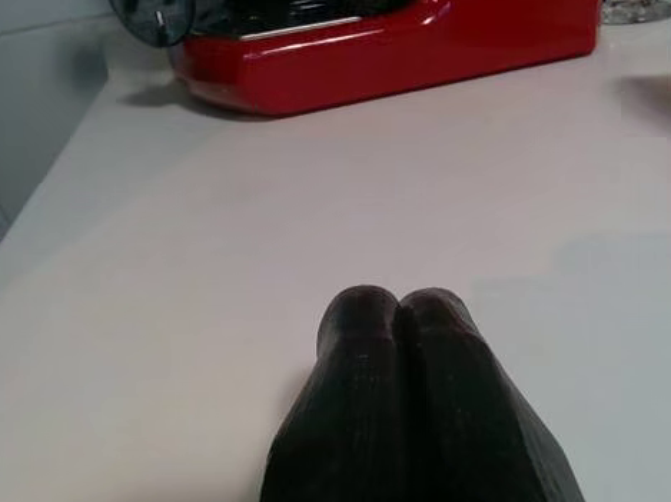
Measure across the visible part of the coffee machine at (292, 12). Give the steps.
Physical size ≈ 26.8 cm
Endpoints: (118, 12), (598, 12)
Size in the image = 598 - 118 = 480 px
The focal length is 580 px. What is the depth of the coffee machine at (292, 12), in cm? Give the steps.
Distance from the camera = focal length * physical size / size in the image = 580 * 26.8 / 480 = 32.4 cm
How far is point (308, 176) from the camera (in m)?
0.244
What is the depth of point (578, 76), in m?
0.307
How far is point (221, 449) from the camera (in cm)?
12.5
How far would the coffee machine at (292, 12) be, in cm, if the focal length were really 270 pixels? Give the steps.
Distance from the camera = focal length * physical size / size in the image = 270 * 26.8 / 480 = 15.1 cm
